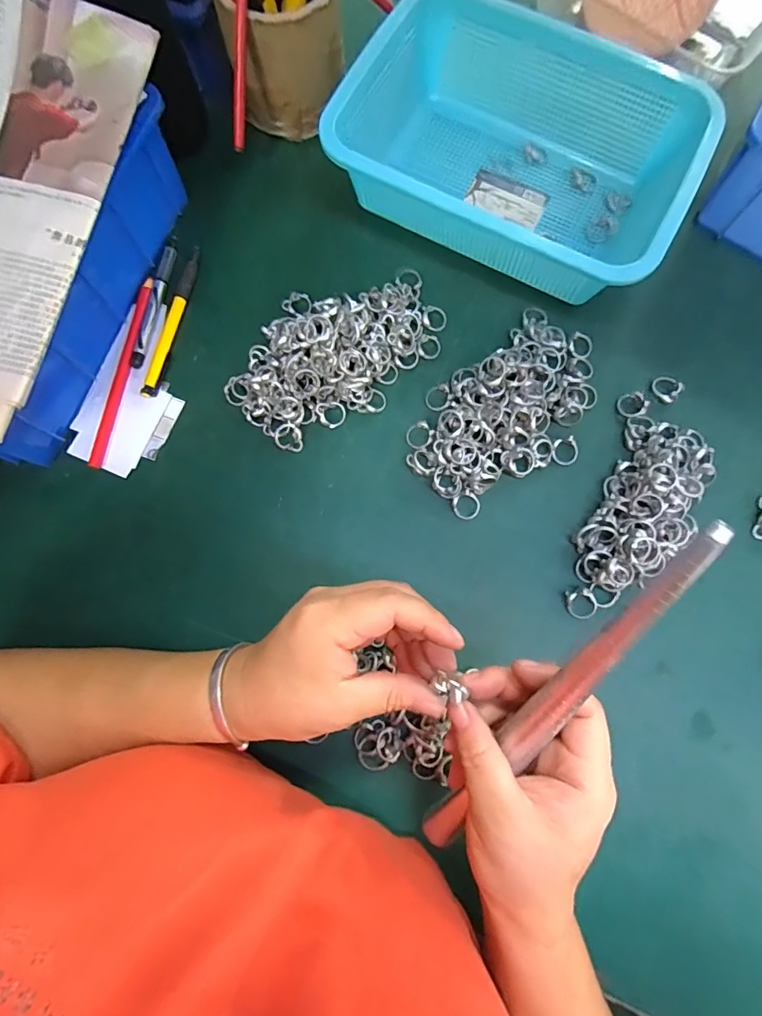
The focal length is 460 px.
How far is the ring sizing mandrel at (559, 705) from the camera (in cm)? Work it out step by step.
Edges: (716, 521), (429, 841)
Actual span across the view ≈ 20.6 cm
Apparent span = √((716 - 429)² + (841 - 521)²) = 430 px
Distance = focal length · actual span / apparent span = 460 · 20.6 / 430 = 22.0 cm
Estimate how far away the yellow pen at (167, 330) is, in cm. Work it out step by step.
Edges: (197, 249), (147, 395)
Actual span across the view ≈ 12.8 cm
Apparent span = √((197 - 147)² + (395 - 249)²) = 154 px
Distance = focal length · actual span / apparent span = 460 · 12.8 / 154 = 38.2 cm
